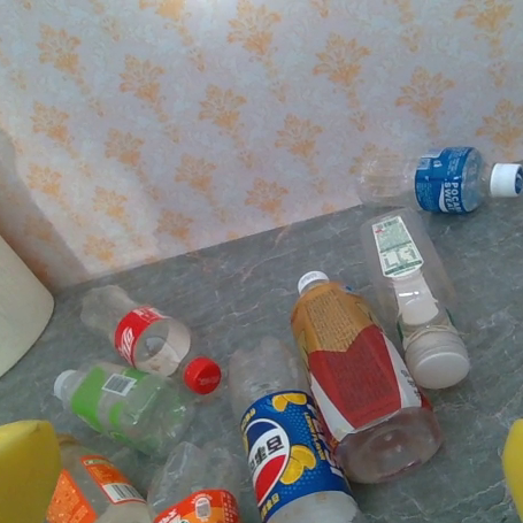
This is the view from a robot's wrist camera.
If the white-capped bottle at (447, 181) is towed to the left on screen, is it being pulled toward the red cap at (201, 376)?
(1) no (2) yes
2

If pixel rows were numbered from the bottom of the photo upward, which of the red cap at (201, 376) or the white-capped bottle at (447, 181) would sit on a higher-numbered row?
(1) the red cap (2) the white-capped bottle
2

For a loop over y counting down from height-1 in top-left-origin pixel coordinates, which is reached first, the white-capped bottle at (447, 181) or the red cap at (201, 376)?
(1) the red cap (2) the white-capped bottle
1

Looking from the camera, should the label 'the red cap at (201, 376) is on the right of the white-capped bottle at (447, 181)' be rejected?
(1) yes (2) no
1

Which word should go in the gap of 'in real life, the white-capped bottle at (447, 181) is ___ than the red cap at (201, 376)', smaller or bigger?
(1) bigger (2) smaller
1

